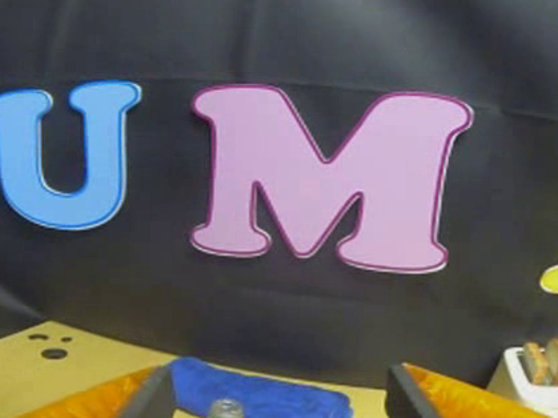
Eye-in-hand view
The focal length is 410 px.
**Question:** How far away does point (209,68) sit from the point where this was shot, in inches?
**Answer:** 25.0 inches

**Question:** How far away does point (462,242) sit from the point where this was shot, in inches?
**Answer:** 23.7 inches

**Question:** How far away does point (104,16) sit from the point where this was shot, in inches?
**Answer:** 26.2 inches

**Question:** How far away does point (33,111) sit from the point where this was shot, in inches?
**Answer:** 25.9 inches

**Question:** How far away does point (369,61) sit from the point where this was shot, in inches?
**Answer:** 22.2 inches

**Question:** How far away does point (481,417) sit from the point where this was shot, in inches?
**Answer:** 3.6 inches

